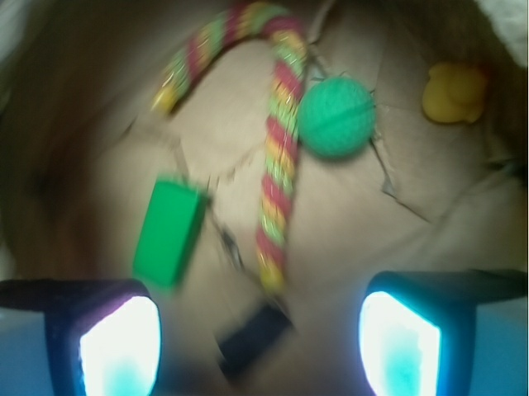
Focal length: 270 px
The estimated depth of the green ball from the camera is 12.6 centimeters.
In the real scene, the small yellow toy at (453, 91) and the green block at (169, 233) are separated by 17.6 centimeters, point to point.
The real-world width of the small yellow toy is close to 3.0 centimeters.
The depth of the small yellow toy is 13.3 centimeters.
